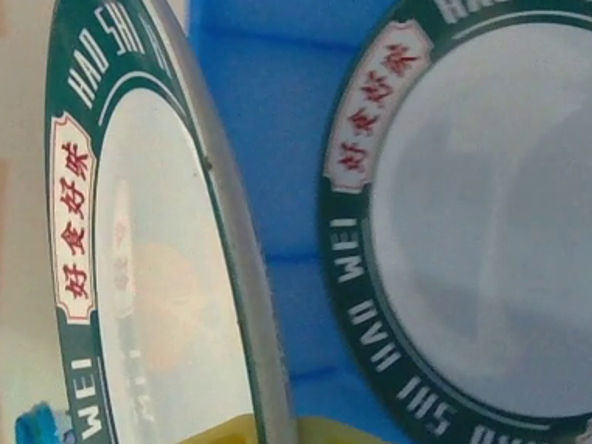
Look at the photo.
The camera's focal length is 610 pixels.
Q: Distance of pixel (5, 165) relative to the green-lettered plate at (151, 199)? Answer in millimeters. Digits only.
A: 489
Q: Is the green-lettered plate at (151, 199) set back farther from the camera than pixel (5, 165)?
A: no
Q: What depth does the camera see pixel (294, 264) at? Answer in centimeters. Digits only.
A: 27.6
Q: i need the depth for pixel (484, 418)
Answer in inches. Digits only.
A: 8.5
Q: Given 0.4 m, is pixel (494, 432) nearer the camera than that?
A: yes
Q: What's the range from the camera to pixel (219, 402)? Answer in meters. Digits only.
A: 0.153
